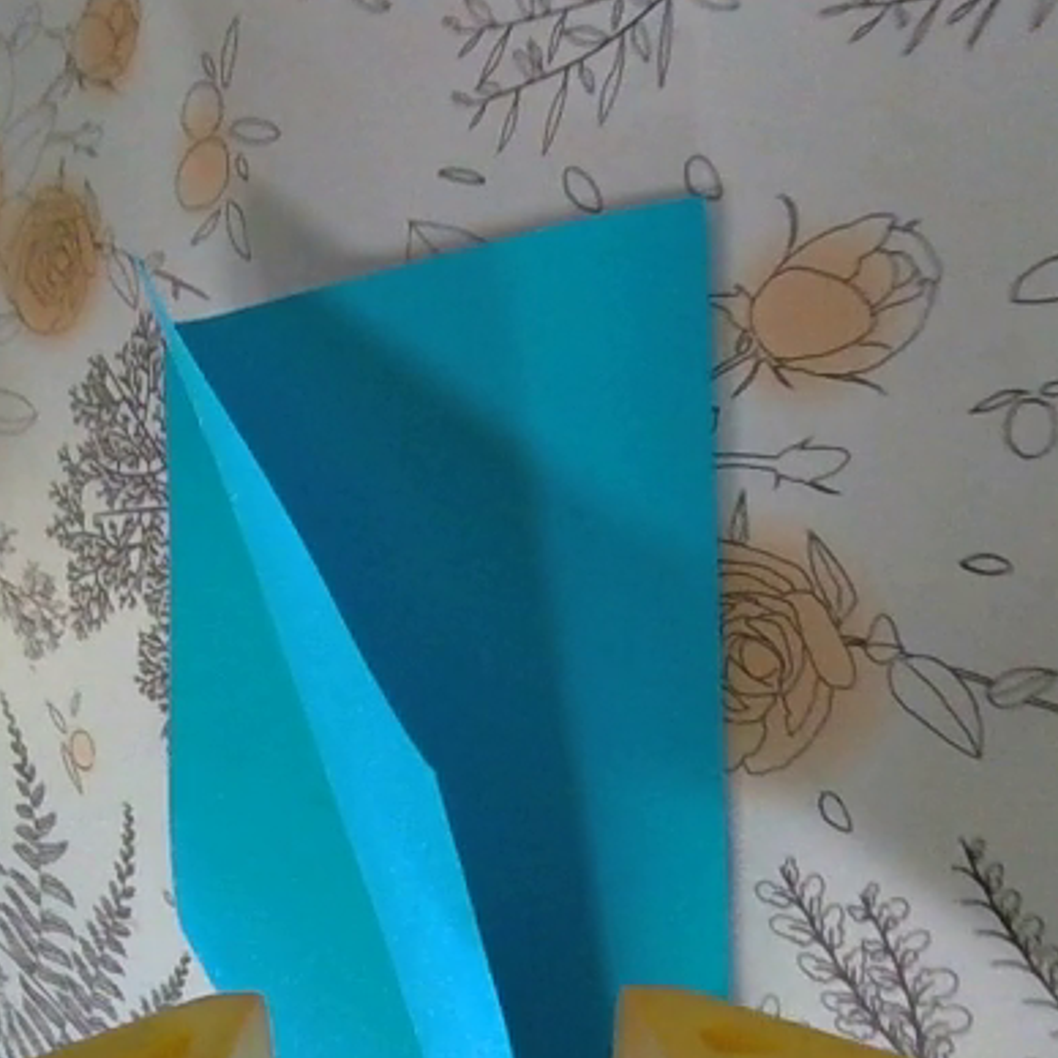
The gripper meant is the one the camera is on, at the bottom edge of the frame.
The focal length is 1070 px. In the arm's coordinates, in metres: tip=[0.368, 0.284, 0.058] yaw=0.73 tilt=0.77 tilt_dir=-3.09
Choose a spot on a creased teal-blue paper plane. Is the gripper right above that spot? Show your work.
Creased teal-blue paper plane: at (451, 800)
Where the gripper would land: (639, 940)
Gap right in the image ≈ -0.024 m
Gap up in the image ≈ 0.015 m
Image right, in the arm's axes = (cos(yaw), sin(yaw)) = (cos(0.73), sin(0.73)) = (0.745, 0.667)
Image up, in the arm's axes = (-sin(yaw), cos(yaw)) = (-0.667, 0.745)
Move = gap right × image right + gap up × image up = -0.024 × (0.745, 0.667) + 0.015 × (-0.667, 0.745) = (-0.028, -0.005) m
Goal = tip + move = (0.368, 0.284) + (-0.028, -0.005) = (0.340, 0.279) m
Length of the move = √((-0.028)² + (-0.005)²) = 0.028 m
Lined up (within 0.02 m)? 0.028 ≥ 0.02, so no
